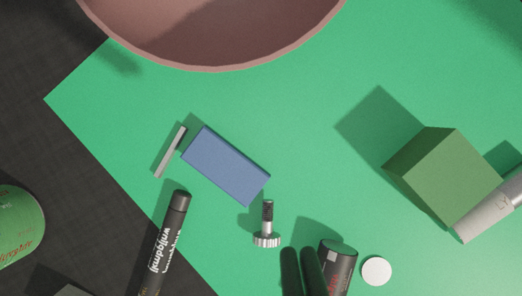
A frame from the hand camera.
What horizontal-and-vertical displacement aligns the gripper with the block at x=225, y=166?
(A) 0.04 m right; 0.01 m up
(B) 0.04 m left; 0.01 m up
B
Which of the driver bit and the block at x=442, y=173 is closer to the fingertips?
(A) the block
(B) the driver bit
A
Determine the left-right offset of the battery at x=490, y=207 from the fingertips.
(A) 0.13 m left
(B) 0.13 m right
B
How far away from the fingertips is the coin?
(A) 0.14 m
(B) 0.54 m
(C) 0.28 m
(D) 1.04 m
A
